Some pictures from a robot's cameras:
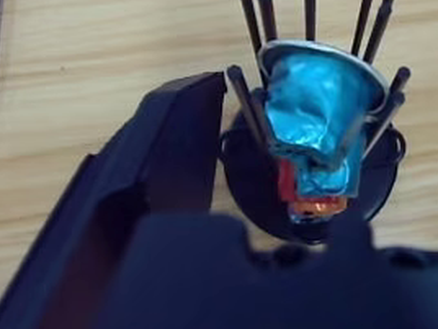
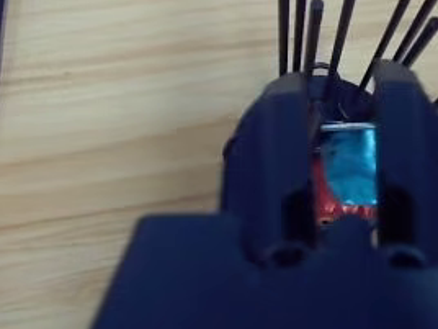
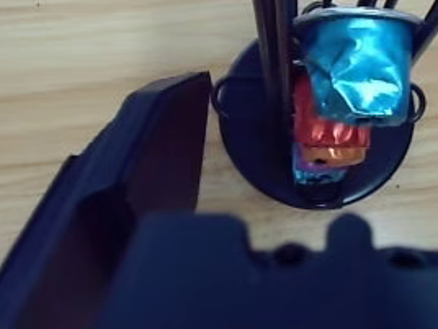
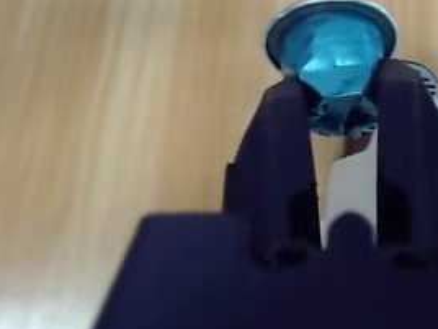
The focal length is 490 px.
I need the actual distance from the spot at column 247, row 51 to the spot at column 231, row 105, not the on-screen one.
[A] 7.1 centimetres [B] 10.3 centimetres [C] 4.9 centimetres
C
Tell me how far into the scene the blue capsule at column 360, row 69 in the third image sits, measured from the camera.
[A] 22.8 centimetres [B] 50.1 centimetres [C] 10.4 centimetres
C
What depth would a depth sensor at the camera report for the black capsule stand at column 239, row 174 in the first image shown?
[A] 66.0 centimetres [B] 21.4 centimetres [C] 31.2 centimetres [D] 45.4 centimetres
C
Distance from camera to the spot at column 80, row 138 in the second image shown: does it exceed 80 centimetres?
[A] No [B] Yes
A
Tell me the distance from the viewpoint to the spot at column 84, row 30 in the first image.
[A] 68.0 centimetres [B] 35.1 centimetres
B
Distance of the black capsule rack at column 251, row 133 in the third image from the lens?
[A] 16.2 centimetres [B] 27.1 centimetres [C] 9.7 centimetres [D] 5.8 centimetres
B
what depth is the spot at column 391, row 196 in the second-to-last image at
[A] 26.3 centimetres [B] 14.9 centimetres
A
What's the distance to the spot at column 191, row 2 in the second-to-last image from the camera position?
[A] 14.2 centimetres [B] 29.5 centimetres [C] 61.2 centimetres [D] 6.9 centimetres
B
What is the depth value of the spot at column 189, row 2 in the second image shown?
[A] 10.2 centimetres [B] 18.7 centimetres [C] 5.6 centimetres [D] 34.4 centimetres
D
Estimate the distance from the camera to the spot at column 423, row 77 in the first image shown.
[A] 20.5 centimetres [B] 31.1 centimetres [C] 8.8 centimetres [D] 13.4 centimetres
B
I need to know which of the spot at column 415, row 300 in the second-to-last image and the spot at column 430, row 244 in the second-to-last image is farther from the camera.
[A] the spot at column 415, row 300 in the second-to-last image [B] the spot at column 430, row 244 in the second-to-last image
B
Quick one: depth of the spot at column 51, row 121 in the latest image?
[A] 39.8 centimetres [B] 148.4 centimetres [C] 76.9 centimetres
A
